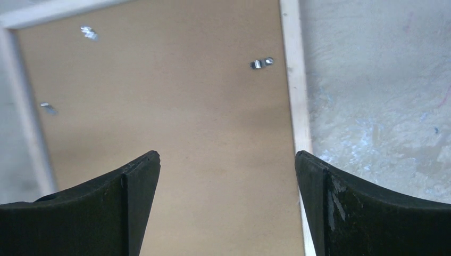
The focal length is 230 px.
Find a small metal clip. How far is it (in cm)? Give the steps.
Pixel: (259, 64)
Opposite edges: (250, 66), (273, 60)
Apparent size = √((273 - 250)² + (66 - 60)²) = 24 px
Physical size ≈ 2.3 cm
Depth = focal length × physical size / apparent size = 230 × 2.3 / 24 = 22.0 cm
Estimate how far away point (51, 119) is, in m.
0.293
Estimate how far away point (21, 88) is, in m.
0.292
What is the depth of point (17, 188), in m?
0.325
